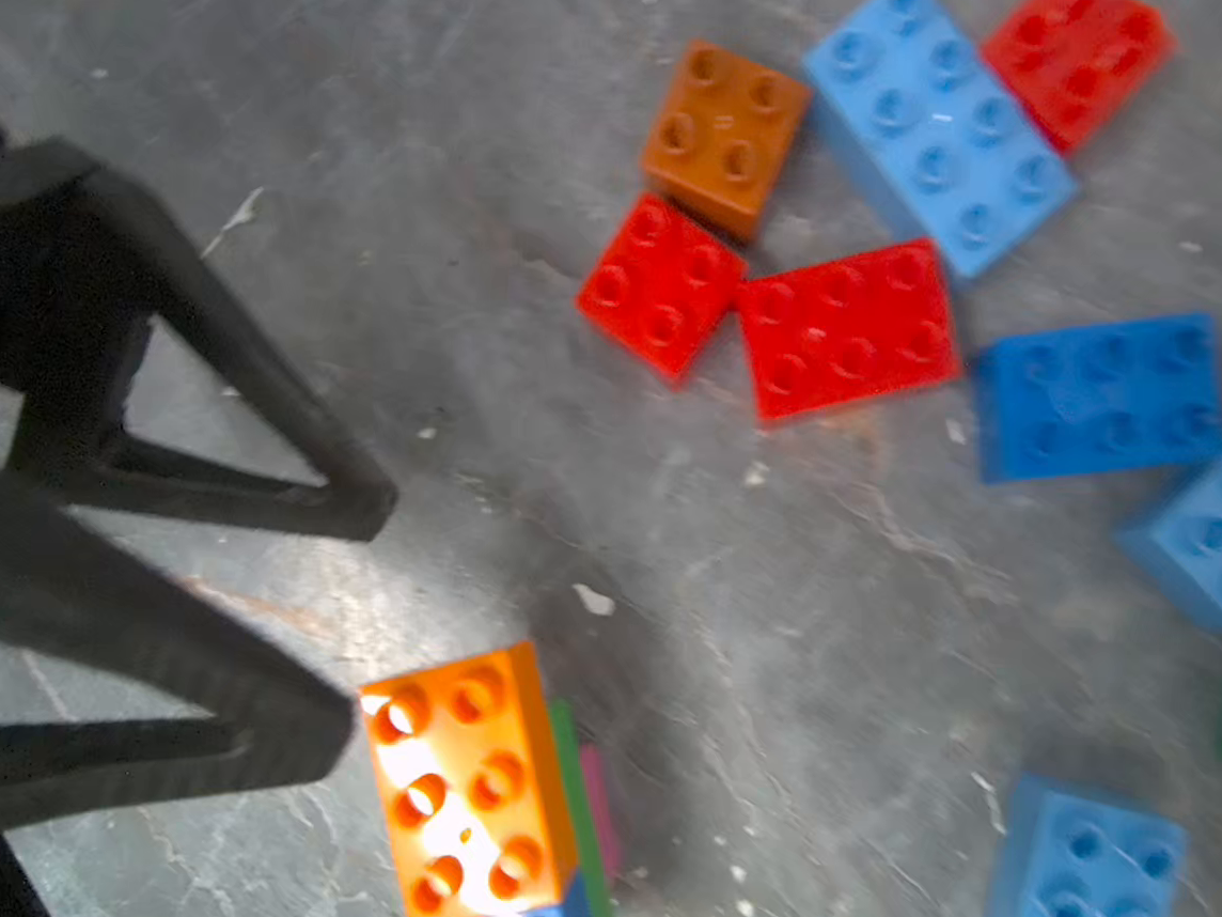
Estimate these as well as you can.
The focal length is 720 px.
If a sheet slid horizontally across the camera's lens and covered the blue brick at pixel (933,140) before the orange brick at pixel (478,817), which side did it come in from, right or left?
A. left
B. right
B. right
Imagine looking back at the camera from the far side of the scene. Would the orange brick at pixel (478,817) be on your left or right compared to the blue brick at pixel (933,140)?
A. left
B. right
B. right
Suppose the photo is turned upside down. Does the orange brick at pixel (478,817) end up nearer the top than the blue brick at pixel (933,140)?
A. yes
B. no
A. yes
